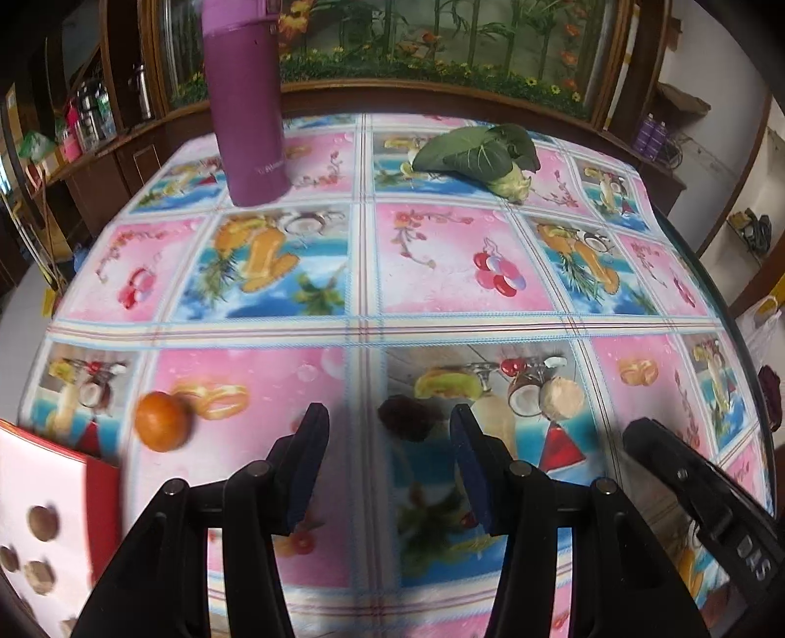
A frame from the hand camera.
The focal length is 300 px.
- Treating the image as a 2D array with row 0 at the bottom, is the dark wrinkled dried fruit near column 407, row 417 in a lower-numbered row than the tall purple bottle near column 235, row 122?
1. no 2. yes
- 2. yes
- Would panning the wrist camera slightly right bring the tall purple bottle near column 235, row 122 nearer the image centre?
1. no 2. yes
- 1. no
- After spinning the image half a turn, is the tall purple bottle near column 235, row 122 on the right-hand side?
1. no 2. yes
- 2. yes
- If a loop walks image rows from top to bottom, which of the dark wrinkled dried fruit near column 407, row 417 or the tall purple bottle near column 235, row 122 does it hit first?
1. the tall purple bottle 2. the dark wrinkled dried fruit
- 1. the tall purple bottle
